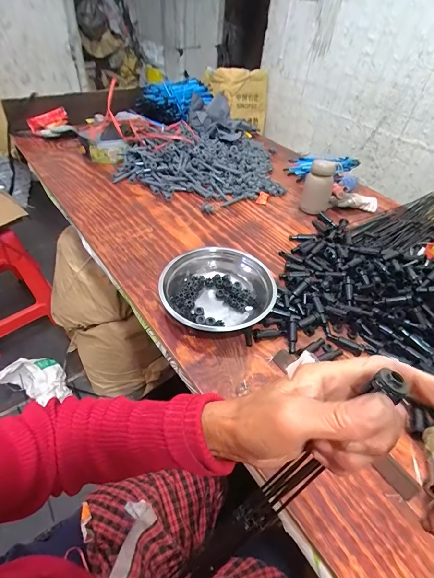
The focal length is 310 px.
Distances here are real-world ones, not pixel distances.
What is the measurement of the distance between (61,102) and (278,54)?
1621 millimetres

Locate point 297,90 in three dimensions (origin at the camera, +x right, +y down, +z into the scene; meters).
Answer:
(0.565, -1.391, 2.188)

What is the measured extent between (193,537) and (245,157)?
1048 mm

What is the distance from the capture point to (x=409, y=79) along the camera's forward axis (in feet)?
5.301

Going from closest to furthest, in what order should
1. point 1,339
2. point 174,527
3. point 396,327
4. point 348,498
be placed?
point 348,498 → point 174,527 → point 396,327 → point 1,339

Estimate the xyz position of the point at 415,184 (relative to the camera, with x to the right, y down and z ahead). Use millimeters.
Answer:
(1124, -594, 1773)

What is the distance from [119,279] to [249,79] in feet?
7.219

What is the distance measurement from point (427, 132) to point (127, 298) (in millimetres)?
1811

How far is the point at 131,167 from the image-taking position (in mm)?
995

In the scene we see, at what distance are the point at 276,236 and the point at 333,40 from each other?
1722 mm

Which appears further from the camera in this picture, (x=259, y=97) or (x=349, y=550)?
(x=259, y=97)

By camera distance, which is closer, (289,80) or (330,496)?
(330,496)

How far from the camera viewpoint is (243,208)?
93.9 cm

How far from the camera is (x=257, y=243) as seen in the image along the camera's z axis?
2.678 ft

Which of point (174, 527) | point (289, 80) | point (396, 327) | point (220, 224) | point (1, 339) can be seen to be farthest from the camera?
point (289, 80)

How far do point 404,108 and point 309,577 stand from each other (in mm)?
2059

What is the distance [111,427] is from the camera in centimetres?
28.7

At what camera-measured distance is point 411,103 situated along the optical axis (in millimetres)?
1608

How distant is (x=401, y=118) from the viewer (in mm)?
1683

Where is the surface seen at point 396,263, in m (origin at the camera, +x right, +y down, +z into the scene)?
(0.403, -0.058, 0.703)

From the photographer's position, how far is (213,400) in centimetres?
25.9

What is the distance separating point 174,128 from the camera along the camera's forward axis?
1.160 metres

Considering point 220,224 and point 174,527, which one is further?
point 220,224
